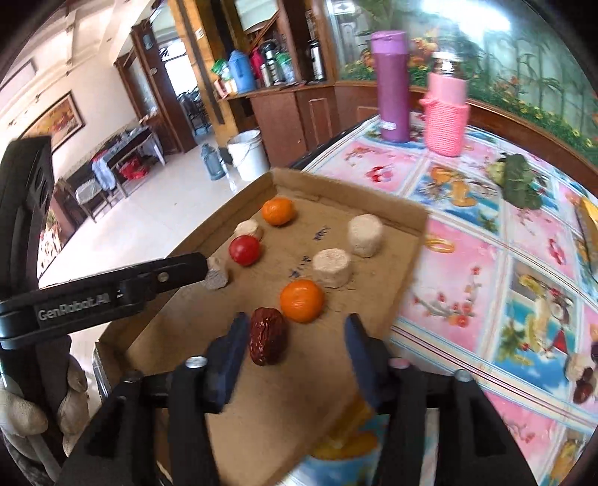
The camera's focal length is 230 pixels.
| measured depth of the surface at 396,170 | 30.1 centimeters |
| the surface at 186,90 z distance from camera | 300.5 centimeters |
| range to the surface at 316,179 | 25.3 centimeters |
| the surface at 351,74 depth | 100.0 centimeters |
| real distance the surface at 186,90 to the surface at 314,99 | 349.0 centimeters |
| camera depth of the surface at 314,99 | 115.4 centimeters |
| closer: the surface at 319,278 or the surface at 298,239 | the surface at 319,278 |
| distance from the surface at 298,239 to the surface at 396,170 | 19.4 centimeters |
